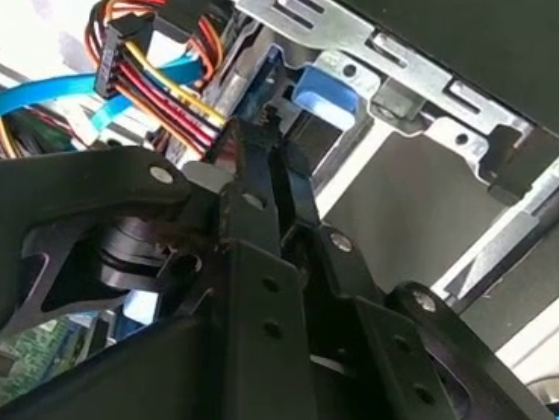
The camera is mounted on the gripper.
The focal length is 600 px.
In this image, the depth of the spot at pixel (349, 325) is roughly 10.1 cm.
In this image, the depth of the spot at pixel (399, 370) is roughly 8.9 cm.
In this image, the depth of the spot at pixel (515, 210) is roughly 16.4 cm.
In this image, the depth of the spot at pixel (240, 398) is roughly 6.8 cm.
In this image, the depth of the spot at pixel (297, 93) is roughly 15.2 cm.
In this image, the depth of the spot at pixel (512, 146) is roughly 15.4 cm.
